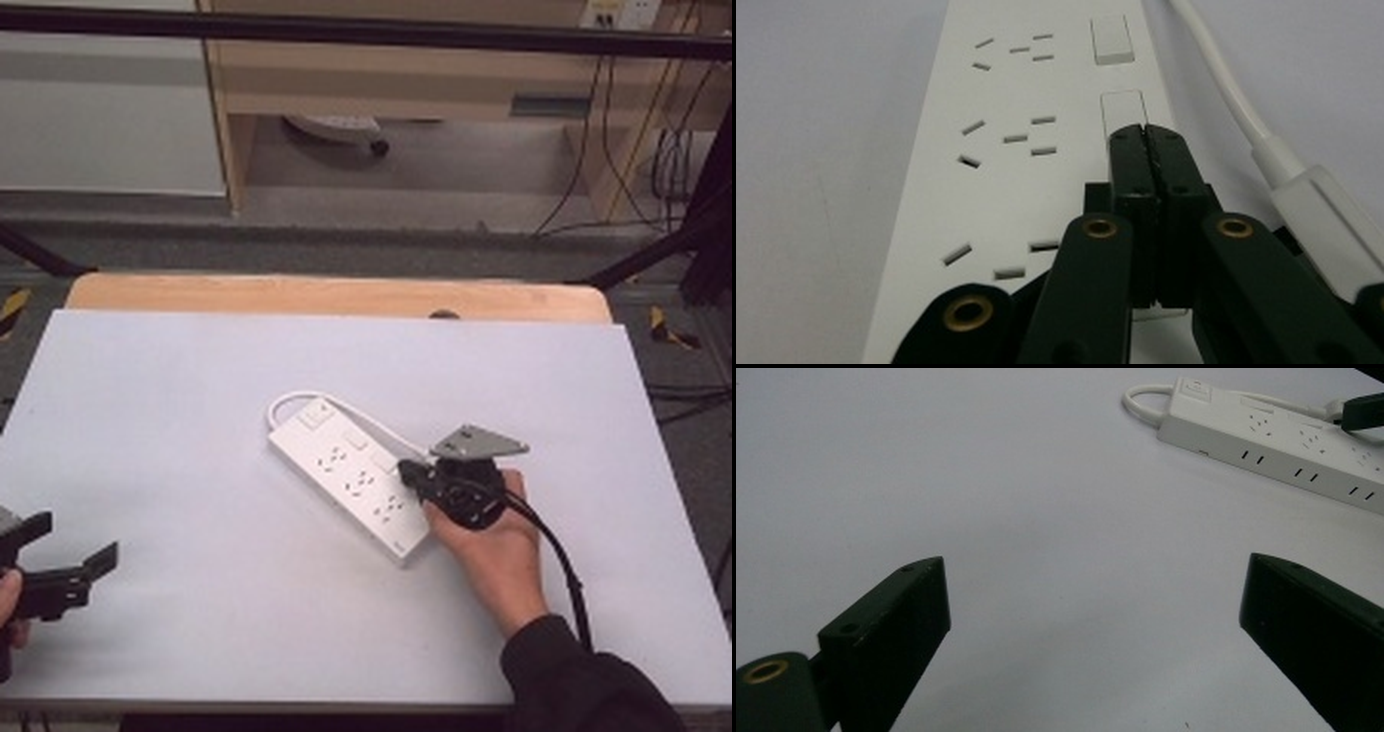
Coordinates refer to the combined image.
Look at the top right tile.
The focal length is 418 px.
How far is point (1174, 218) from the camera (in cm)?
7.5
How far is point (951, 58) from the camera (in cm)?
16.0
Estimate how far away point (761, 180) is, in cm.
15.9
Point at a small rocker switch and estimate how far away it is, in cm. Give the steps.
Location: (1120, 108)
Endpoints: (1102, 117), (1145, 111)
Apparent size = sqrt((1145 - 1102)^2 + (117 - 111)^2) = 43 px
True size ≈ 1.4 cm
Depth = focal length * true size / apparent size = 418 * 1.4 / 43 = 13.6 cm
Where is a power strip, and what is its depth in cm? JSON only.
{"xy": [1009, 142], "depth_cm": 13.1}
